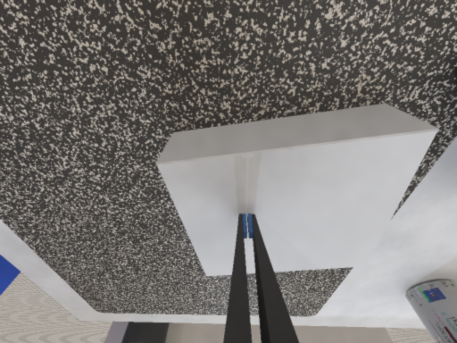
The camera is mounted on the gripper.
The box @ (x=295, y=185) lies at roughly 4.3 in from the camera.
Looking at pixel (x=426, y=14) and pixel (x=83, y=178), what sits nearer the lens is pixel (x=426, y=14).
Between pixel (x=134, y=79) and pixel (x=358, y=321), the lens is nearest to pixel (x=134, y=79).
